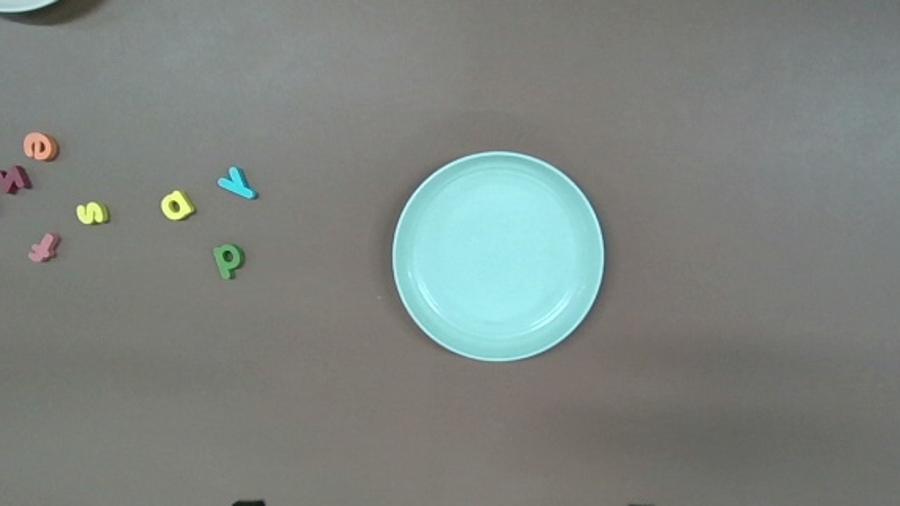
<question>distance from camera to the green plate, in centimetres? Number only.</question>
<answer>59</answer>
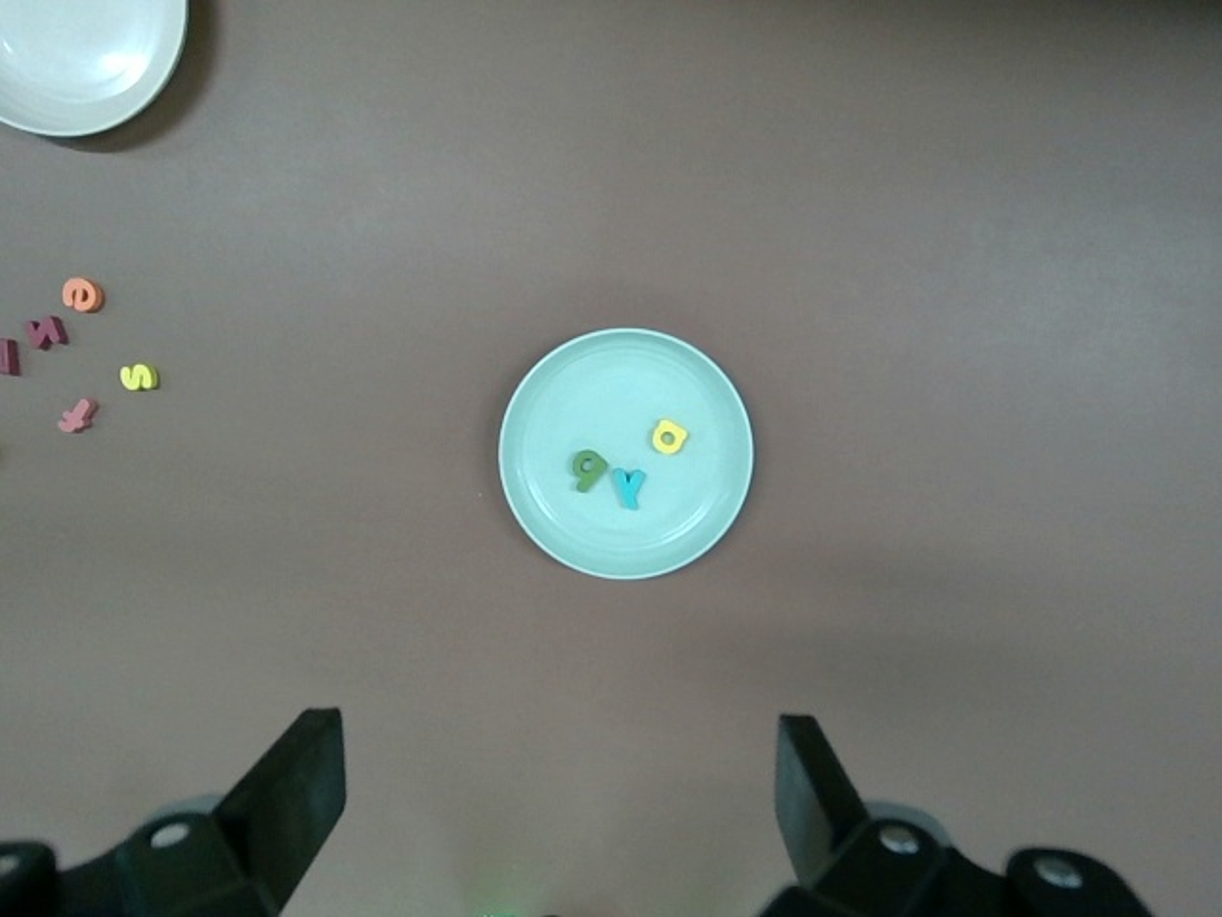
<question>distance from camera to the green plate, in centimetres? Number only.</question>
<answer>60</answer>
